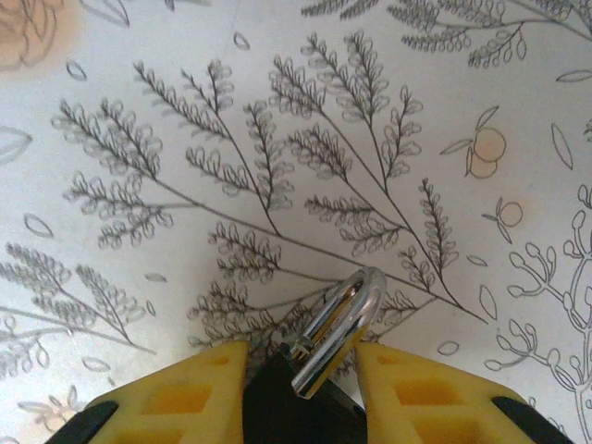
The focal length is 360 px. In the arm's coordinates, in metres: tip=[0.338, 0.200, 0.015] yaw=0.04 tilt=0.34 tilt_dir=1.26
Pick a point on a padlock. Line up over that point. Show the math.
Padlock: at (338, 319)
Going straight down, the gripper lands at: (303, 359)
Offset right in the picture ≈ 0.007 m
Offset up in the picture ≈ 0.012 m
Picture right, in the arm's axes = (cos(yaw), sin(yaw)) = (cos(0.04), sin(0.04)) = (0.999, 0.040)
Picture up, in the arm's axes = (-sin(yaw), cos(yaw)) = (-0.040, 0.999)
Move = offset right * picture right + offset up * picture up = 0.007 * (0.999, 0.040) + 0.012 * (-0.040, 0.999) = (0.007, 0.012) m
Target = tip + move = (0.338, 0.200) + (0.007, 0.012) = (0.345, 0.212) m
Length of the move = sqrt(0.007^2 + 0.012^2) = 0.014 m
Lined up already (within 0.02 m)? 0.014 < 0.02, so yes
